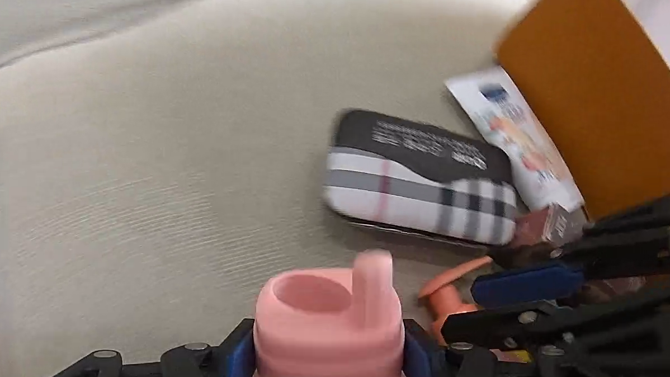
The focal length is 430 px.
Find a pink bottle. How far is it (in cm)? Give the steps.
Location: (328, 347)
Edge pixels: (256, 354), (403, 346)
Size in the image = sqrt((403 - 256)**2 + (354 - 346)**2) = 147 px
Actual size ~ 4.3 cm
Distance = focal length * actual size / size in the image = 430 * 4.3 / 147 = 12.6 cm
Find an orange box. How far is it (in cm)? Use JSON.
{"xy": [604, 92], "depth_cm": 22.4}
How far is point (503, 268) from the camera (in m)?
0.225
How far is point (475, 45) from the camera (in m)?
0.293
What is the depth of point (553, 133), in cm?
27.5
